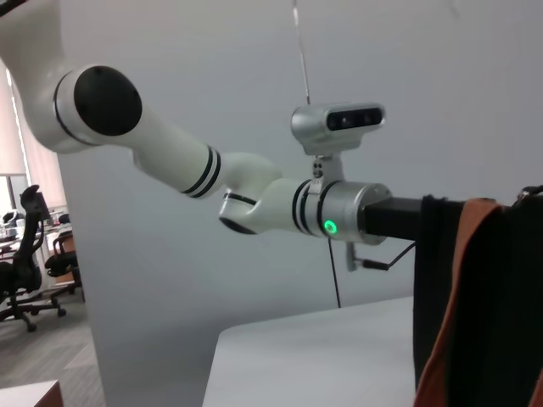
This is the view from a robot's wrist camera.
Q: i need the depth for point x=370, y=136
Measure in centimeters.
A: ~79.8 cm.
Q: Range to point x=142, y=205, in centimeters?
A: ~80.6 cm.
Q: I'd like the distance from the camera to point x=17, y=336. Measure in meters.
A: ~3.487 m.
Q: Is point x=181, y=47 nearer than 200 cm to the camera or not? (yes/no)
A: Yes.
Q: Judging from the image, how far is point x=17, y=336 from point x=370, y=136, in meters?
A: ~3.433 m.
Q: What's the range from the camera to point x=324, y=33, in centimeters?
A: ~78.3 cm.
